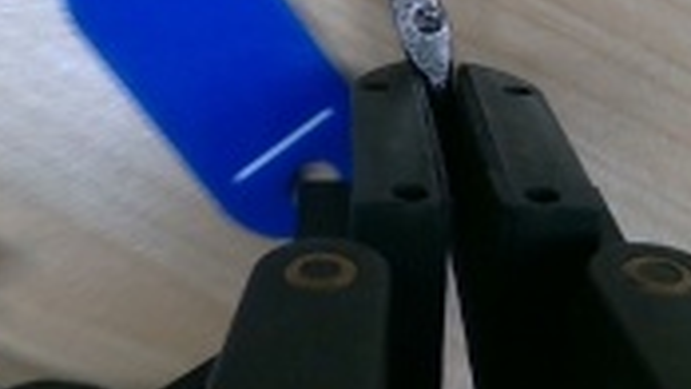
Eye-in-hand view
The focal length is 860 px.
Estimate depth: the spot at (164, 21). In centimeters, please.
10.3 cm
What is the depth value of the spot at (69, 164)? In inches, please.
4.4 in
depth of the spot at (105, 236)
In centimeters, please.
11.6 cm
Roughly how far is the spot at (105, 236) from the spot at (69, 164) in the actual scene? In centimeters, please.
1.1 cm
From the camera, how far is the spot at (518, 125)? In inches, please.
3.3 in
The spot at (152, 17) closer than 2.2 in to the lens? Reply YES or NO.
NO
